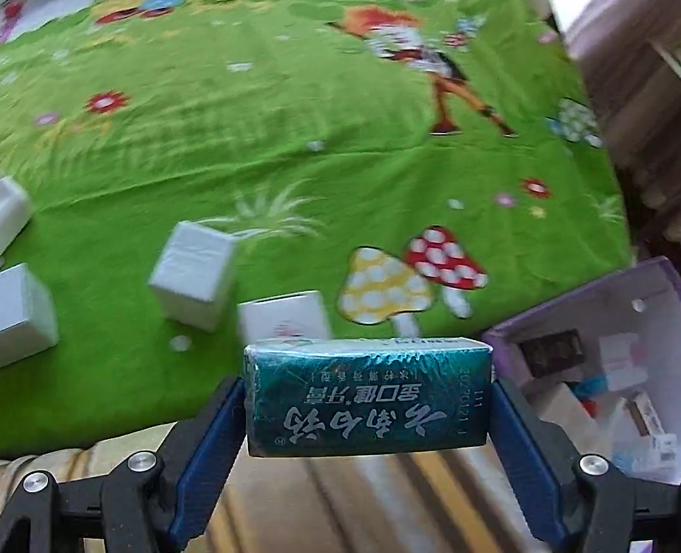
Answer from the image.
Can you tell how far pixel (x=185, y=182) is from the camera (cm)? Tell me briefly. Somewhere near 26.7cm.
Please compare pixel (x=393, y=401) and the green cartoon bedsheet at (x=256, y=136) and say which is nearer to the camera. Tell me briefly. Pixel (x=393, y=401), it seems.
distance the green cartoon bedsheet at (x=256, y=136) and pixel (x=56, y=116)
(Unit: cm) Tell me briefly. approx 18.6cm
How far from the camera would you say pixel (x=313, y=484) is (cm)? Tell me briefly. Maybe 14.3cm.
